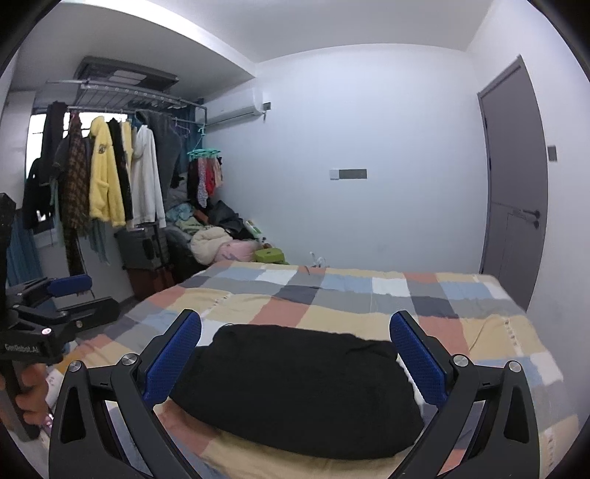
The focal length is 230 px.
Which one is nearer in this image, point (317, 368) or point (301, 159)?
point (317, 368)

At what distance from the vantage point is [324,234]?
221.7 cm

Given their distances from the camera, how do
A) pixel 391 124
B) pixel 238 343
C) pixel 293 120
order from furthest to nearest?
pixel 293 120 > pixel 391 124 > pixel 238 343

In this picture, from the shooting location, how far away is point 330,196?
6.887ft

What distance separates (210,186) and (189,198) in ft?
1.060

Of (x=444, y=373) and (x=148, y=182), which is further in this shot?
(x=148, y=182)

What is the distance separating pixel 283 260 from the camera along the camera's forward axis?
2.232 meters

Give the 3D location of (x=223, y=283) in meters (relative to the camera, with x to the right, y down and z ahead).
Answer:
(-0.385, 0.195, 1.182)

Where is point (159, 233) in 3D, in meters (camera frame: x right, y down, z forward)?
(-1.289, -0.137, 1.900)

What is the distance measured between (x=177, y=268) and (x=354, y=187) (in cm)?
192.4

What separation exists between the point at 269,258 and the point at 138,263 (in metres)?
1.346

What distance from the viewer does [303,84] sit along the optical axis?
188.2 centimetres

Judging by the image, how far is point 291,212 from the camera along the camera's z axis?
2285mm

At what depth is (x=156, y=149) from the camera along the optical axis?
140.7cm

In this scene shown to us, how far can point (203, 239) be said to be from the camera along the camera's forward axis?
216.7 cm

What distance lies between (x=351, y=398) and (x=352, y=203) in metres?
1.888

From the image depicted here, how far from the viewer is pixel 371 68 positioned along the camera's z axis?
5.209ft
